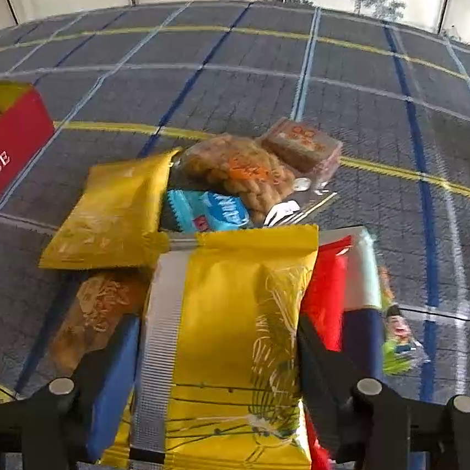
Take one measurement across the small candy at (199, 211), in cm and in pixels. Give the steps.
Real size ≈ 4.0 cm
Edges: (172, 211), (247, 211)
Size in the image = 247 - 172 = 75 px
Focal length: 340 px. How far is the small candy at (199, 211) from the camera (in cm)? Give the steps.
Distance from the camera = focal length * real size / size in the image = 340 * 4.0 / 75 = 18.1 cm
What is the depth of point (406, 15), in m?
0.723
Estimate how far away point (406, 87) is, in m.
0.284
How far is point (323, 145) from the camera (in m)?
0.207
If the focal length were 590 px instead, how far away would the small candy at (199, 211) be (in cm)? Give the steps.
Distance from the camera = focal length * real size / size in the image = 590 * 4.0 / 75 = 31.5 cm
